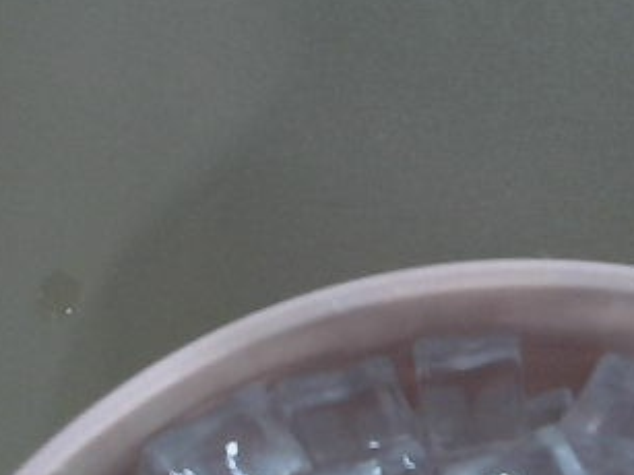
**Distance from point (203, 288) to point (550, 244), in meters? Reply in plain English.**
Measured point to point, point (550, 244) and point (203, 288) are 0.085 meters apart.

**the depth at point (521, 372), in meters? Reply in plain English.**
The distance from the camera to point (521, 372) is 0.173 meters.

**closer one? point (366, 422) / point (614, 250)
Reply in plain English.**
Of point (366, 422) and point (614, 250), nearest the camera position is point (366, 422).

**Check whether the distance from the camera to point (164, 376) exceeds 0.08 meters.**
yes

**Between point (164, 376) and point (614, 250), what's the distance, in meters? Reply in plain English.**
distance from point (164, 376) to point (614, 250) is roughly 0.133 meters

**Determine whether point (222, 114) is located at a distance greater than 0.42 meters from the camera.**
no

